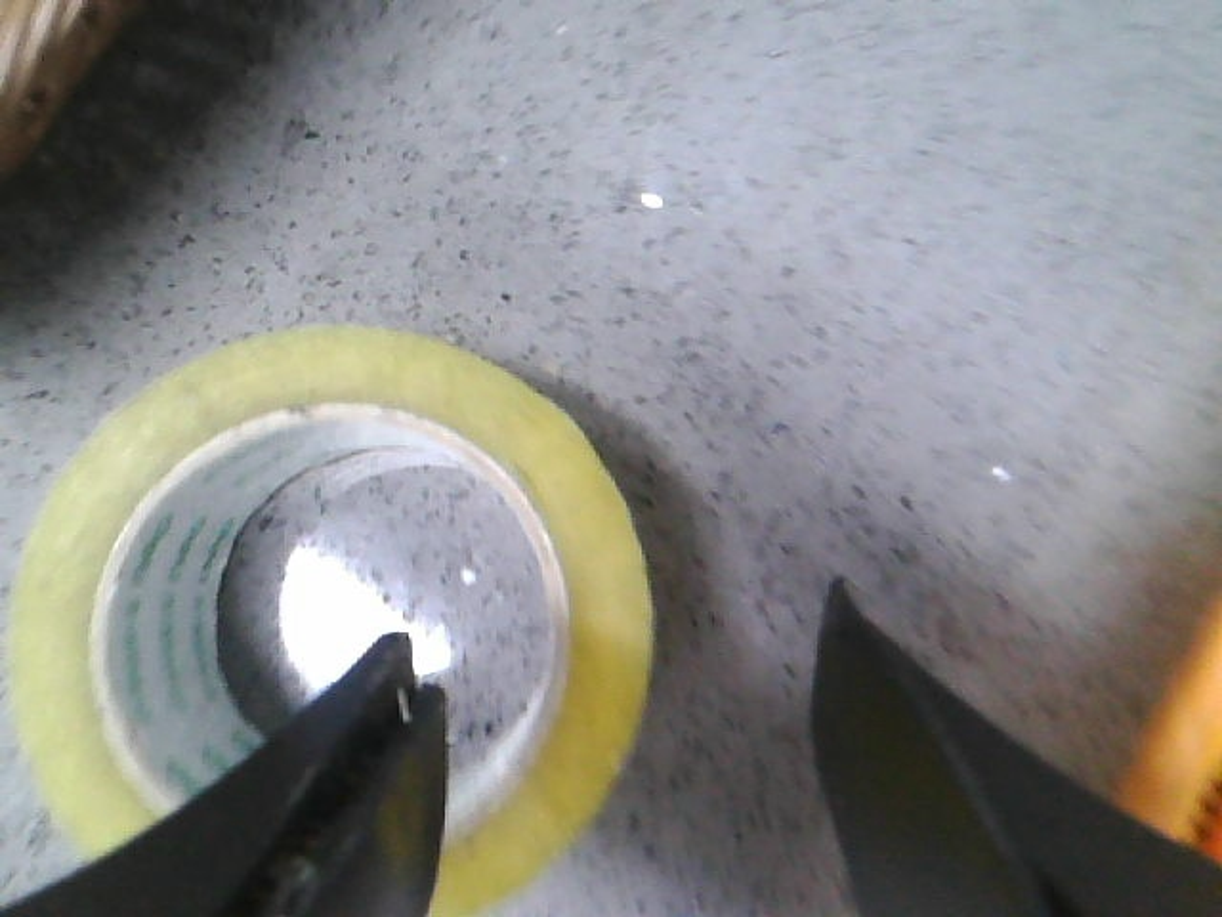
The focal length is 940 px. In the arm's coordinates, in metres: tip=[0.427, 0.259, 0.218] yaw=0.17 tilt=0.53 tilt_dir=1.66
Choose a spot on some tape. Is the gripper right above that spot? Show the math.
Tape: pixel (273, 405)
Going straight down, the gripper lands at: (615, 668)
Offset right in the picture ~ -0.059 m
Offset up in the picture ~ 0.047 m
Picture right, in the arm's axes = (cos(yaw), sin(yaw)) = (cos(0.17), sin(0.17)) = (0.986, 0.169)
Picture up, in the arm's axes = (-sin(yaw), cos(yaw)) = (-0.169, 0.986)
Move = offset right * picture right + offset up * picture up = -0.059 * (0.986, 0.169) + 0.047 * (-0.169, 0.986) = (-0.066, 0.036) m
New position = tip + move = (0.427, 0.259) + (-0.066, 0.036) = (0.361, 0.295) m
Length of the move = sqrt((-0.066)**2 + 0.036**2) = 0.075 m
Lined up (within 0.02 m)? 0.075 >= 0.02, so no
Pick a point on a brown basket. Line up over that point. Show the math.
Brown basket: pixel (52, 39)
Going straight down, the gripper lands at: (615, 668)
Offset right in the picture ~ -0.096 m
Offset up in the picture ~ 0.110 m
Picture right, in the arm's axes = (cos(yaw), sin(yaw)) = (cos(0.17), sin(0.17)) = (0.986, 0.169)
Picture up, in the arm's axes = (-sin(yaw), cos(yaw)) = (-0.169, 0.986)
Move = offset right * picture right + offset up * picture up = -0.096 * (0.986, 0.169) + 0.110 * (-0.169, 0.986) = (-0.113, 0.092) m
New position = tip + move = (0.427, 0.259) + (-0.113, 0.092) = (0.314, 0.351) m
Length of the move = sqrt((-0.113)**2 + 0.092**2) = 0.146 m
Lined up before the move (within 0.02 m)? 0.146 >= 0.02, so no
